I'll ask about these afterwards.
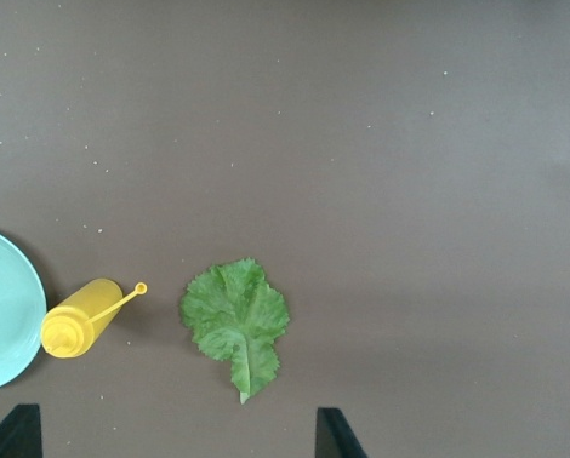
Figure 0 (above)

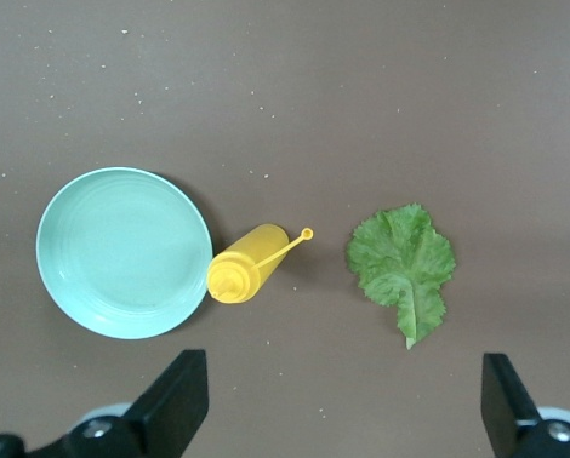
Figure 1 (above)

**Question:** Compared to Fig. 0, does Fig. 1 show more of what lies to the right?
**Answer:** No.

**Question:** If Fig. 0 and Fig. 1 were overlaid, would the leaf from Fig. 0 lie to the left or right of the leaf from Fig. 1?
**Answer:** Left.

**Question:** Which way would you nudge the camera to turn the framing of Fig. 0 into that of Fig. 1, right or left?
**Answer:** Left.

